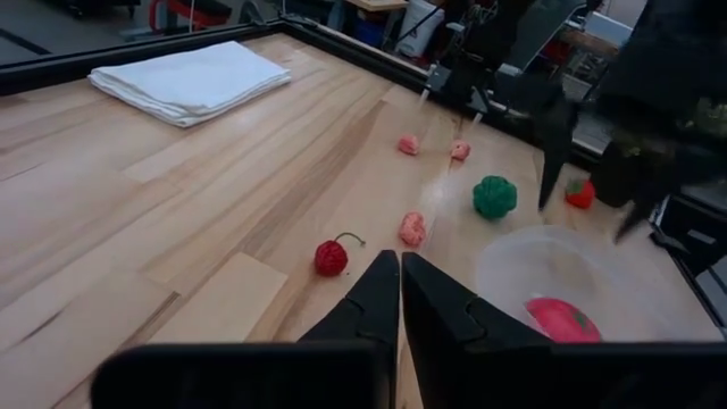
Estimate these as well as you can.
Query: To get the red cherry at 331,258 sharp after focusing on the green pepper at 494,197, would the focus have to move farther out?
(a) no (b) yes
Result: (a) no
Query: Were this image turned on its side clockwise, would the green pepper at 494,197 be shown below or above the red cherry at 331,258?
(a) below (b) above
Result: (a) below
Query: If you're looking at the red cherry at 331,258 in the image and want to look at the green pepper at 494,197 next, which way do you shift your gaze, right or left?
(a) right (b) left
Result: (a) right
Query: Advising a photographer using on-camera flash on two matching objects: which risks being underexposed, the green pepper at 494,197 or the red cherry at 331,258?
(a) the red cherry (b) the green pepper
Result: (b) the green pepper
